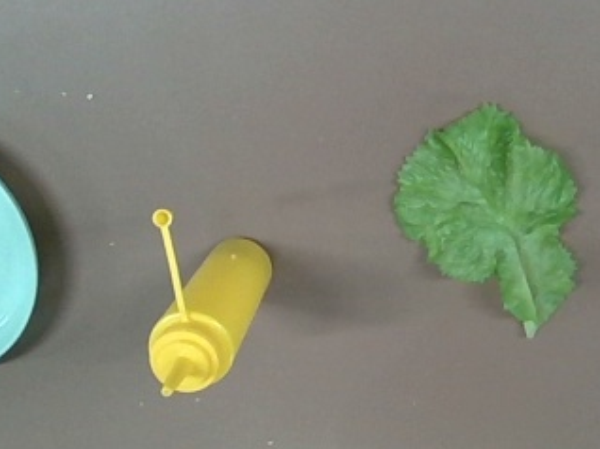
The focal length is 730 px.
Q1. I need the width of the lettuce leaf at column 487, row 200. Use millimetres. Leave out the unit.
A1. 146

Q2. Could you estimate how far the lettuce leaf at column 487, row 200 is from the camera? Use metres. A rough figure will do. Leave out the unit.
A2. 0.50

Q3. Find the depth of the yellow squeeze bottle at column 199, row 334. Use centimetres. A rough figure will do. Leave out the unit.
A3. 39

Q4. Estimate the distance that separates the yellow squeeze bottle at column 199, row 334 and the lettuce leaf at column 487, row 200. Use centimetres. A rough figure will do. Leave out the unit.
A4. 22

